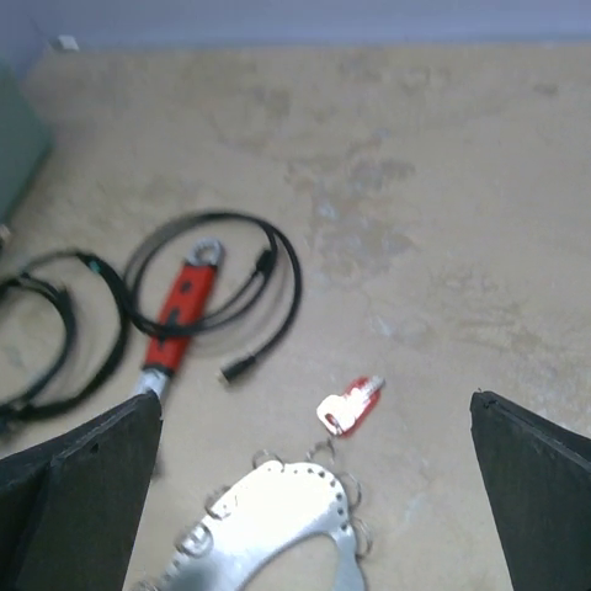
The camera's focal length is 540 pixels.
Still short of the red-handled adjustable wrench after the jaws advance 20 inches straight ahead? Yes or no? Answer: no
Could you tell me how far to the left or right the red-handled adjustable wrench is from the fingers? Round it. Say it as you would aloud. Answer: left by four inches
